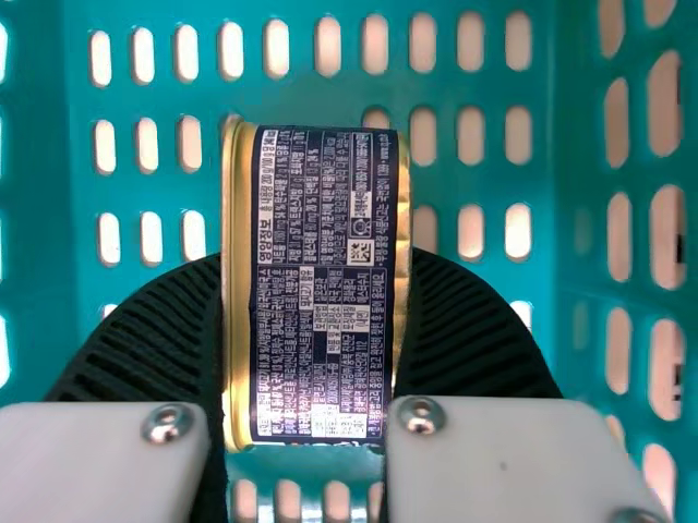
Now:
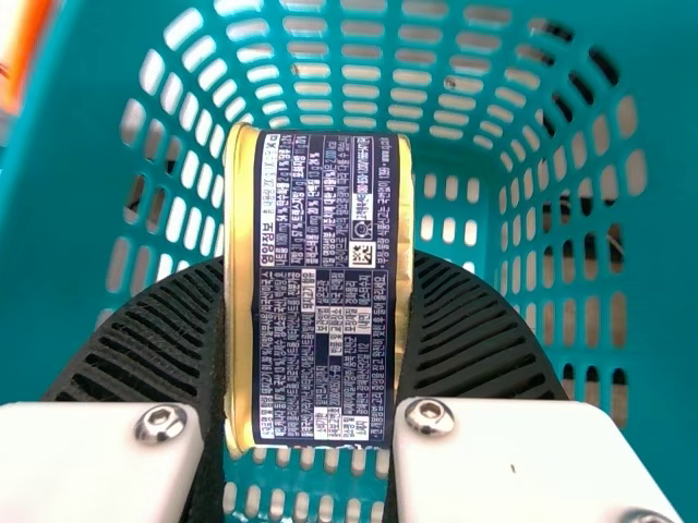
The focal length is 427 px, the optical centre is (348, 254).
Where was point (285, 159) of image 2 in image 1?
moved
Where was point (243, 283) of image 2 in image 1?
moved
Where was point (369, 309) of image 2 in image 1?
moved
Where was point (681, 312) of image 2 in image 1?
out of view
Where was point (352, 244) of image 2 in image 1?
moved
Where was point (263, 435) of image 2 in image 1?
moved
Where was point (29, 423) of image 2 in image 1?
on the gripper
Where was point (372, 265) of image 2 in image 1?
moved
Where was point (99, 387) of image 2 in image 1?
on the gripper
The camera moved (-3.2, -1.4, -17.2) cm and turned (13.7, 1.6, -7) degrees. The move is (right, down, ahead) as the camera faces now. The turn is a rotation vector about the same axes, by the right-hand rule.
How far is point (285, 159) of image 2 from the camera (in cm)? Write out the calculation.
Same point in image 1: it moved, so can't triangulate
Estimated depth: about 10.8 cm
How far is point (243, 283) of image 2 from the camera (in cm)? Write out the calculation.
Same point in image 1: it moved, so can't triangulate
Estimated depth: about 10.8 cm
